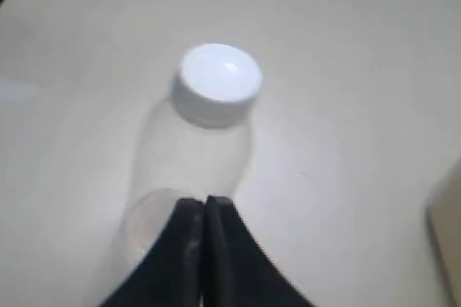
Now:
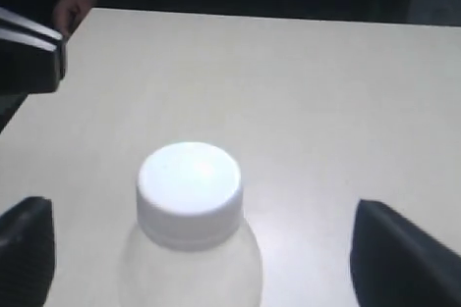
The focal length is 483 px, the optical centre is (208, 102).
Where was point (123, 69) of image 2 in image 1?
out of view
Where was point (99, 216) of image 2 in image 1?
[99, 91]
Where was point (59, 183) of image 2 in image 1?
[62, 56]
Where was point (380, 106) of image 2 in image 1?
[358, 30]
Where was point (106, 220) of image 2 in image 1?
[105, 95]
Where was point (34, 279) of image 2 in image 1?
on the gripper
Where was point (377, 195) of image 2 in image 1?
[341, 108]
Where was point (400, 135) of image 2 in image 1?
[370, 59]
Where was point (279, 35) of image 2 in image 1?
out of view
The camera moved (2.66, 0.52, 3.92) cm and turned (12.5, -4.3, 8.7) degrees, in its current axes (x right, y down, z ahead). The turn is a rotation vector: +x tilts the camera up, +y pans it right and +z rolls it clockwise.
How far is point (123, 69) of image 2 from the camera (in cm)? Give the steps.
Same point in image 1: out of view, so can't triangulate
Estimated depth ≈ 53.5 cm
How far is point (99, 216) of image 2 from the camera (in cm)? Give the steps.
Same point in image 1: (99, 91)
Lens distortion: small
With the camera's turn undone = (99, 91) rotated by (-12.5, 4.3, -8.7) degrees = (142, 211)
Disparity in x = 142 - 99 = 43 px
Pixels from centre = 142 - 208 = -66 px
Depth = (focal length × move right - pixels from centre × move ahead) / disparity = (483 × 2.66 - (-66) × 3.92) / 43 = (1284.78 - (-258.72)) / 43 = 1543.5 / 43 = 35.9 cm
